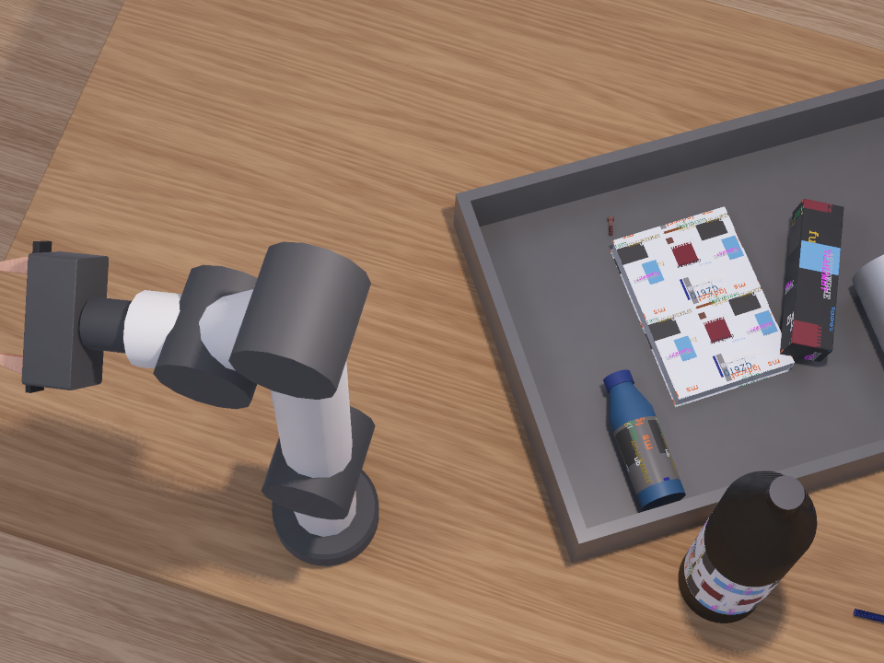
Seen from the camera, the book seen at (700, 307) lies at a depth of 1.80 metres.
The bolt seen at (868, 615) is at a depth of 1.69 metres.
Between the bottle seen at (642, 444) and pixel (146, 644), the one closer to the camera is the bottle seen at (642, 444).
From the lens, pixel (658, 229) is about 1.83 metres away.
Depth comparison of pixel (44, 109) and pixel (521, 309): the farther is pixel (44, 109).
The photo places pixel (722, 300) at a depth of 1.80 metres.
